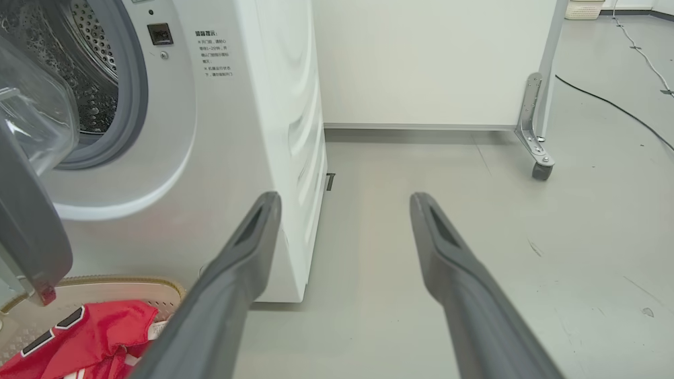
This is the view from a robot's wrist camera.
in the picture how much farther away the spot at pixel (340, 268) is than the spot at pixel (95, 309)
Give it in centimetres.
19.2 cm
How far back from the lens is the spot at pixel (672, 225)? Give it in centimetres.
66.9 cm
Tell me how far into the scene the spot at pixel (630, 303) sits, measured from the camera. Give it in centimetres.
53.1 cm
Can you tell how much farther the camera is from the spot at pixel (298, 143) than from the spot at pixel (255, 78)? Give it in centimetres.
20.4 cm
